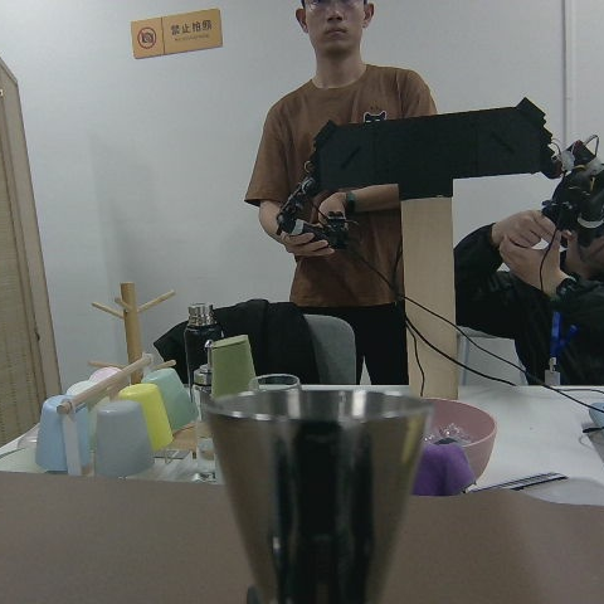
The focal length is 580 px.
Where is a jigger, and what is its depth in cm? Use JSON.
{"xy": [320, 462], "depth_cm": 12.9}
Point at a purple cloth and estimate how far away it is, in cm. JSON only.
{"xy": [446, 472], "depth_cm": 68.5}
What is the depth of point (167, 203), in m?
2.625
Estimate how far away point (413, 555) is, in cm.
48.7
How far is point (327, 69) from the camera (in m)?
1.543
